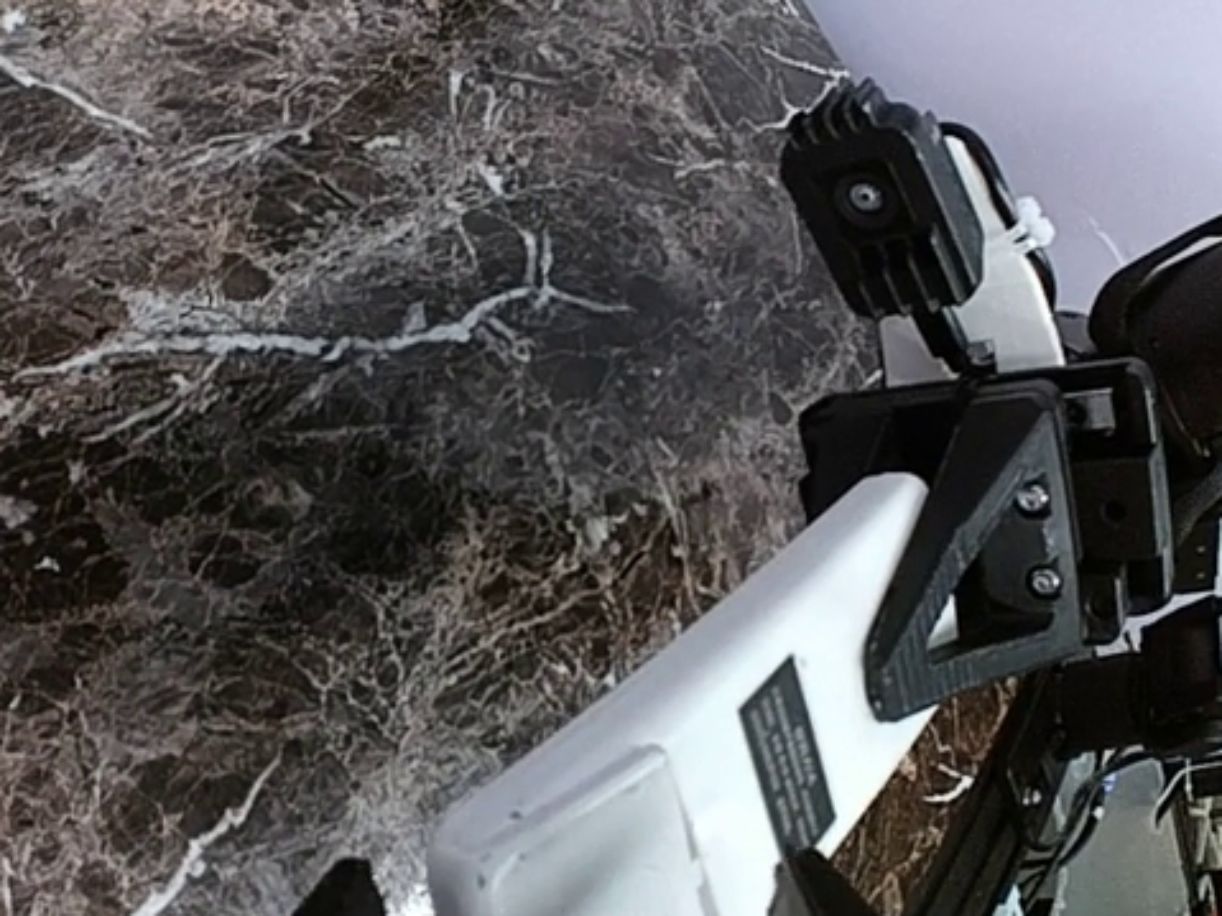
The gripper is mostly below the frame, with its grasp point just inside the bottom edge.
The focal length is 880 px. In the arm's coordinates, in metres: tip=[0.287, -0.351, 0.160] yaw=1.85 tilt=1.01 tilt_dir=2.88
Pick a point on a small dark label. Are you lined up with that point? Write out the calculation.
Small dark label: at (776, 723)
Going straight down, the gripper lands at: (549, 891)
Error right in the image ≈ 0.046 m
Error up in the image ≈ 0.021 m
Image right, in the arm's axes = (cos(yaw), sin(yaw)) = (cos(1.85), sin(1.85)) = (-0.276, 0.961)
Image up, in the arm's axes = (-sin(yaw), cos(yaw)) = (-0.961, -0.276)
Move = error right × image right + error up × image up = 0.046 × (-0.276, 0.961) + 0.021 × (-0.961, -0.276) = (-0.033, 0.038) m
Target = tip + move = (0.287, -0.351) + (-0.033, 0.038) = (0.254, -0.313) m
Length of the move = √((-0.033)² + 0.038²) = 0.050 m
Lined up (within 0.02 m)? 0.050 ≥ 0.02, so no
